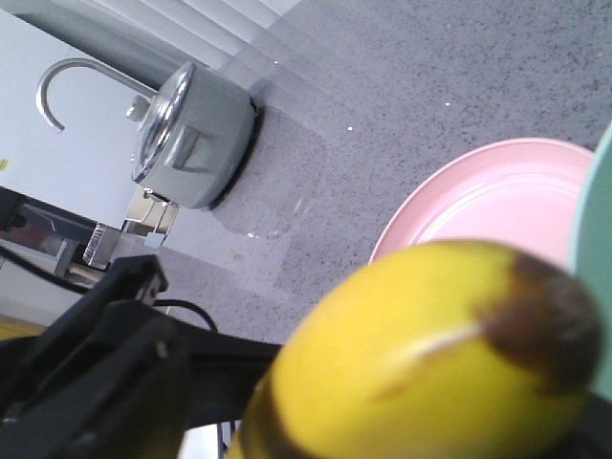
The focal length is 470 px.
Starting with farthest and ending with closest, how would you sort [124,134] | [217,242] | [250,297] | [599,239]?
[124,134]
[217,242]
[250,297]
[599,239]

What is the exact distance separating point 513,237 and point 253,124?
2.028 feet

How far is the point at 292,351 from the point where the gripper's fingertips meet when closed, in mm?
28

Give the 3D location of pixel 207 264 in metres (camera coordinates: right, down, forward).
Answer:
(-0.157, 0.075, 0.768)

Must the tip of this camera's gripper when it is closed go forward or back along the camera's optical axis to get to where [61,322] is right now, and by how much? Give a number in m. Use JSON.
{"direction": "forward", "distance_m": 0.057}

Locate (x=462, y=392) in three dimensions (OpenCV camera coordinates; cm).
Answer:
(2.1, 2.3, 6.3)

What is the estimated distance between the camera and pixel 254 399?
0.099m

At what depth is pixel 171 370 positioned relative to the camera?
11.3 cm

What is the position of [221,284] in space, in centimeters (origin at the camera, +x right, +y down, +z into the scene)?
(-11.8, 9.5, 68.2)

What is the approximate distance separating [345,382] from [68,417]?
0.043 metres

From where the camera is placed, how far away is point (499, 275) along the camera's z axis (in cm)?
6.7

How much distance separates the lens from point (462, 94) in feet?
1.321

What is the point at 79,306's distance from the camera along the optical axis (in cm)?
17.9

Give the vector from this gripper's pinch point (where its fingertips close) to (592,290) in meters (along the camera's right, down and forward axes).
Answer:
(0.093, -0.008, 0.041)

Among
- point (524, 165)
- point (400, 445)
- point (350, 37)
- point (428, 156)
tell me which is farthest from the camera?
point (350, 37)

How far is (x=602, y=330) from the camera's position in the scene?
2.53 inches

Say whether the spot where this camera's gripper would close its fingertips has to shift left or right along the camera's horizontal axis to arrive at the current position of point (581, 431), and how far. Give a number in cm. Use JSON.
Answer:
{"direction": "right", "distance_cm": 3.6}

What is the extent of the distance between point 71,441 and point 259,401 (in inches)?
1.40

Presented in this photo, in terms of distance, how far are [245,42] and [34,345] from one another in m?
1.109

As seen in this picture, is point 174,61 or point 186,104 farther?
point 174,61

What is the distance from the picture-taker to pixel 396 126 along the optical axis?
18.32 inches

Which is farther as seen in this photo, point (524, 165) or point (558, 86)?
point (558, 86)

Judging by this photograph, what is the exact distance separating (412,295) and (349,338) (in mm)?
12

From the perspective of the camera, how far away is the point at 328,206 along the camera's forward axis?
514 mm

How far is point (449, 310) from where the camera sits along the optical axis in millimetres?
66

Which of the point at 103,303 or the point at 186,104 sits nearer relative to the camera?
the point at 103,303
